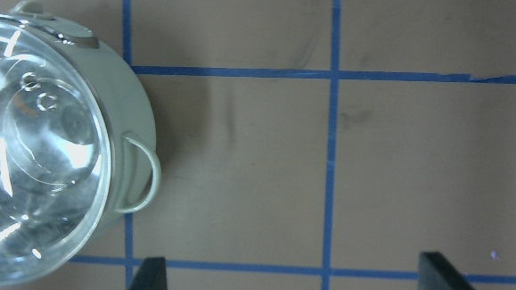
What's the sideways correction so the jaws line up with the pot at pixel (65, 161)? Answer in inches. 8.6 inches left.
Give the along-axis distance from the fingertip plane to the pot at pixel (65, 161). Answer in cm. ~27.7 centimeters.
